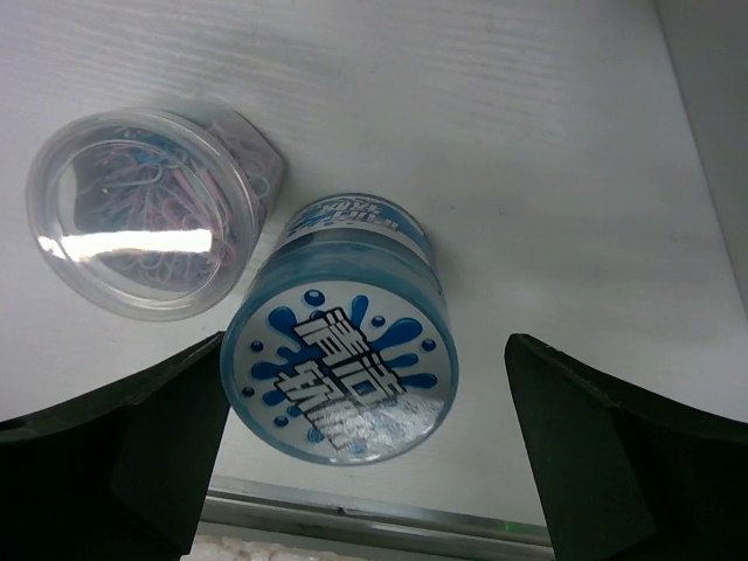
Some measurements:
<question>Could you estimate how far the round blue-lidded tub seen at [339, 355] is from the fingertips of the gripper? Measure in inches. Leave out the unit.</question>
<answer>1.2</answer>
